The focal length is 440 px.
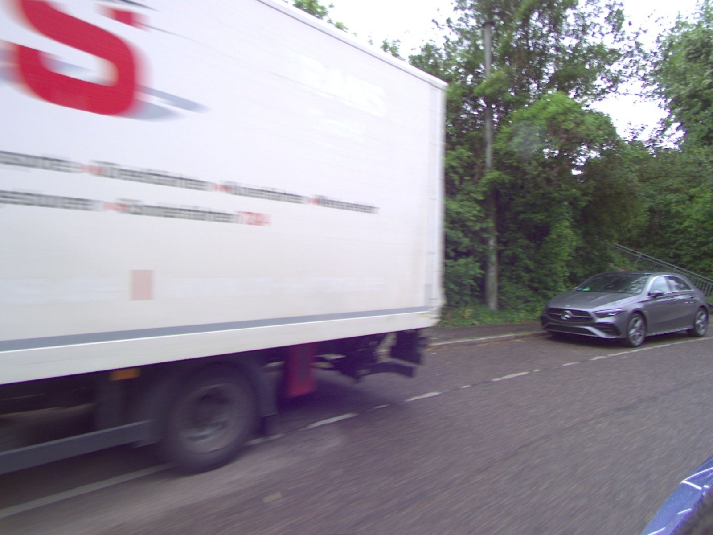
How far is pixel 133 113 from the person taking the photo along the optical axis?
8.42 feet

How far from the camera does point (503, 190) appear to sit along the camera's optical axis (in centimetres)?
1486

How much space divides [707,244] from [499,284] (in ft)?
38.8

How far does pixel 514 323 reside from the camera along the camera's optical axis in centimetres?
1157

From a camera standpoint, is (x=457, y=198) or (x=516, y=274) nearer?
(x=457, y=198)

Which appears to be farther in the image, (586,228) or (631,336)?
(586,228)

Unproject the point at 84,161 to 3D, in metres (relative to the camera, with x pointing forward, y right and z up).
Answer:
(2.40, -1.51, 0.57)

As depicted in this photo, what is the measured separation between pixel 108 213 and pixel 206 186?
0.62 m

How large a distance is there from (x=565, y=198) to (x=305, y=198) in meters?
11.3

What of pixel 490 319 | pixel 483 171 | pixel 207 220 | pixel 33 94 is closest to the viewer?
pixel 33 94

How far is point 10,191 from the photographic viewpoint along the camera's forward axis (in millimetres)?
2123

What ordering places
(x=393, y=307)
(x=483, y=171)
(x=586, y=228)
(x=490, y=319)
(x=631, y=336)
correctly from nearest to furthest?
(x=393, y=307) → (x=631, y=336) → (x=490, y=319) → (x=483, y=171) → (x=586, y=228)

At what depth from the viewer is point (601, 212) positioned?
47.8 feet

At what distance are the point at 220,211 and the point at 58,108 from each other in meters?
1.03

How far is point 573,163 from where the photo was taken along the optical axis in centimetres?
1294

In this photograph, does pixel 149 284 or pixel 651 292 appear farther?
pixel 651 292

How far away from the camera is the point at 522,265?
44.0 feet

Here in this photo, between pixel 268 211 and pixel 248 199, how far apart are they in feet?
0.60

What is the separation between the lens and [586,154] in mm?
12065

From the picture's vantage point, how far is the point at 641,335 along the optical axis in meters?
8.78

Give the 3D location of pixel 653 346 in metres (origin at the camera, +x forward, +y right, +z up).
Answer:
(8.60, 5.63, -1.43)

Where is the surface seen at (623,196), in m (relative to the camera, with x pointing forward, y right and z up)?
(14.30, 8.45, 2.17)

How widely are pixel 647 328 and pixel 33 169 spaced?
33.0 ft
